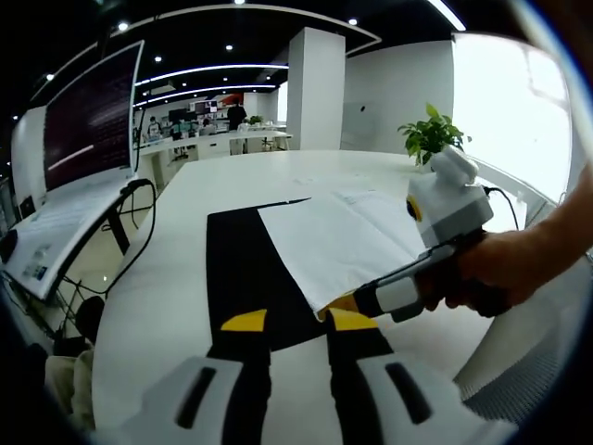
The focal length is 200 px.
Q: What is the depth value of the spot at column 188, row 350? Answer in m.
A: 0.15
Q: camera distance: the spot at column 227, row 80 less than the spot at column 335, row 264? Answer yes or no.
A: No
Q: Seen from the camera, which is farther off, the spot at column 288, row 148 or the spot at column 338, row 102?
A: spot at column 288, row 148
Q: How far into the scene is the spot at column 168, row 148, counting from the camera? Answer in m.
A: 1.84
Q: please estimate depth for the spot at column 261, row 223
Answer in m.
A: 0.37
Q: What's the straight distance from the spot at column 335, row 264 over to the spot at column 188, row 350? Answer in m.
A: 0.22
